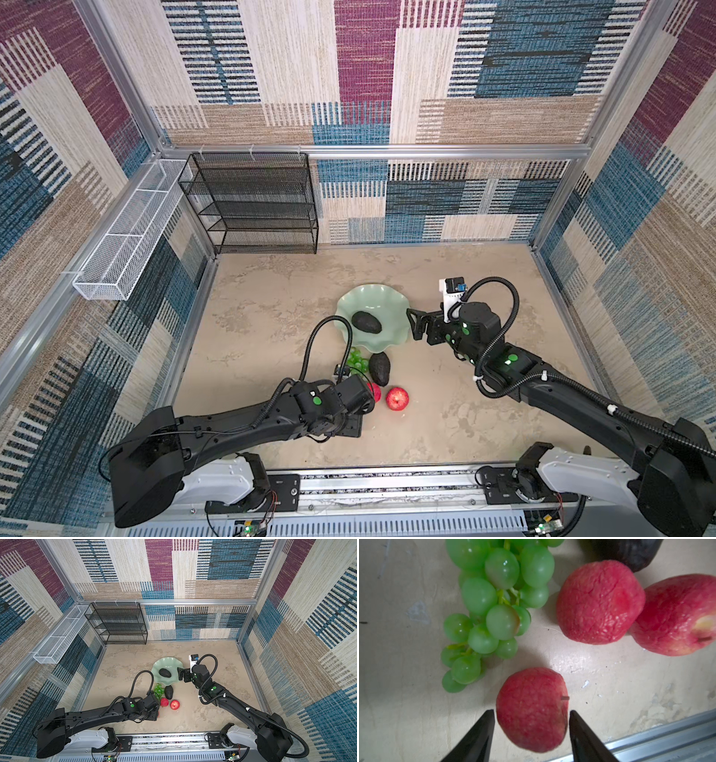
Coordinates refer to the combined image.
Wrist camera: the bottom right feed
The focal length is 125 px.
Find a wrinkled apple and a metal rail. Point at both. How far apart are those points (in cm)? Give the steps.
Wrinkled apple: pixel (532, 693), depth ≈ 8.8 cm
Metal rail: pixel (668, 733), depth ≈ 17.1 cm
Difference across the image ≈ 20.4 cm
Depth difference = 17.1 - 8.8 = 8.3 cm
Straight-line distance = sqrt(difference across the image^2 + depth difference^2) = sqrt(20.4^2 + 8.3^2) = 22.0 cm
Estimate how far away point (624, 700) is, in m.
0.149
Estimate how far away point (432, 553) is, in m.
0.096
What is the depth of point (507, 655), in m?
0.091
